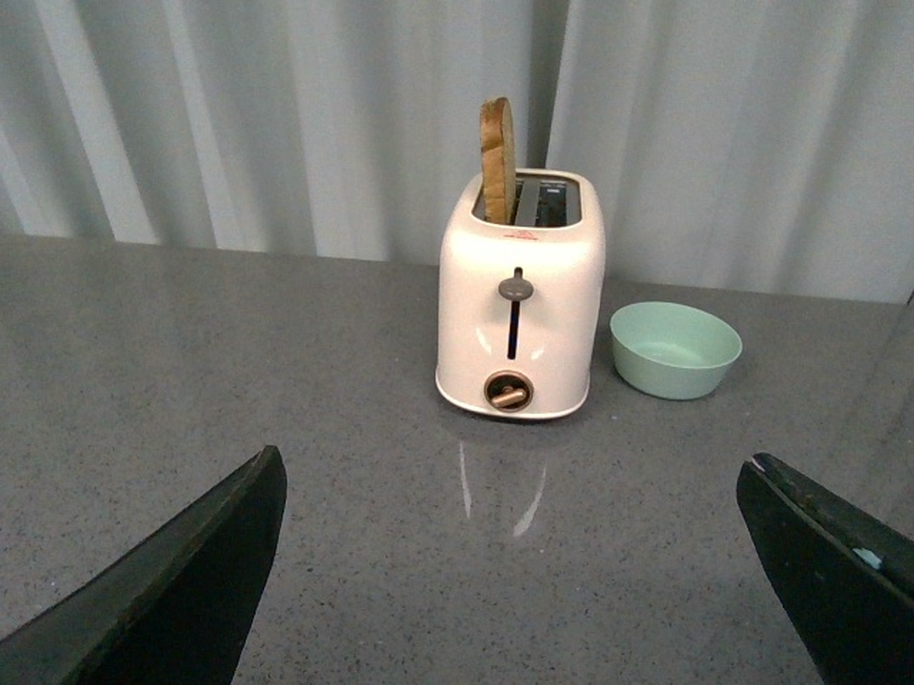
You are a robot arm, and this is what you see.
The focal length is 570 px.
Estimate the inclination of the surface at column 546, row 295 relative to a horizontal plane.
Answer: Around 85 deg
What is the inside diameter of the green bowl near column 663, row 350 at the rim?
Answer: Around 5 inches
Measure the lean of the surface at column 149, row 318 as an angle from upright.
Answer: Around 90 deg
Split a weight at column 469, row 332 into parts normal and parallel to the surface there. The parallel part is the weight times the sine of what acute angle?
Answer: Around 90 deg
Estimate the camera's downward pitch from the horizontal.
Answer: Around 30 deg
